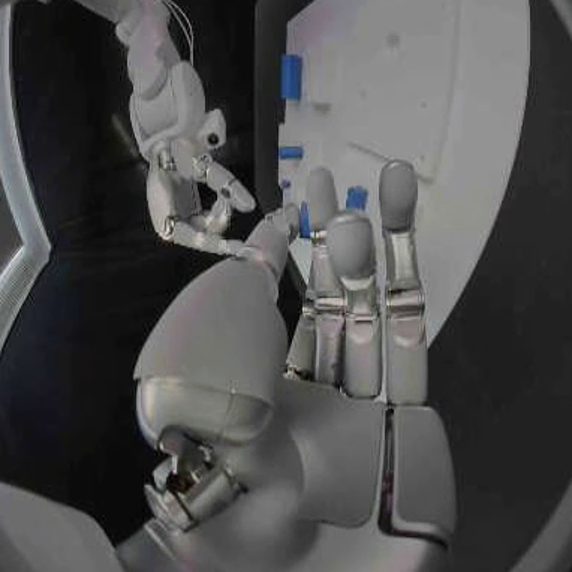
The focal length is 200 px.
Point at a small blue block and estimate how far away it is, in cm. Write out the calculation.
Location: (289, 65)
Edge pixels: (289, 99), (292, 56)
Size in pixels = √((292 - 289)² + (99 - 56)²) = 43 px
Actual size ≈ 5.7 cm
Depth = focal length × actual size / size in pixels = 200 × 5.7 / 43 = 26.5 cm
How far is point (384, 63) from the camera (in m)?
0.127
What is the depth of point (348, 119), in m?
0.190
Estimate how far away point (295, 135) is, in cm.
31.5
